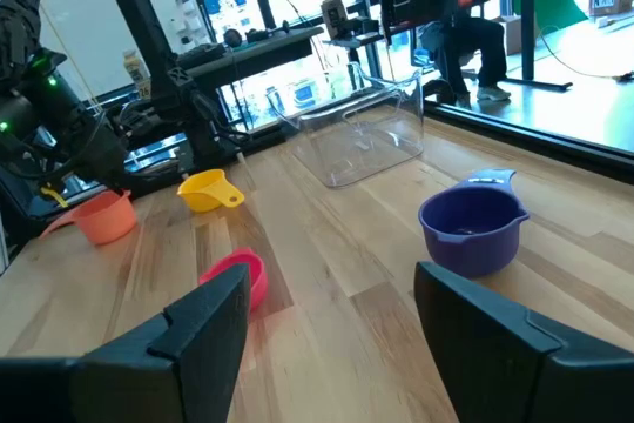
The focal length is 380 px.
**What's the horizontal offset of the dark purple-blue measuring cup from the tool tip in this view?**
right 139 mm

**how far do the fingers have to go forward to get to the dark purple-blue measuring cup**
216 mm

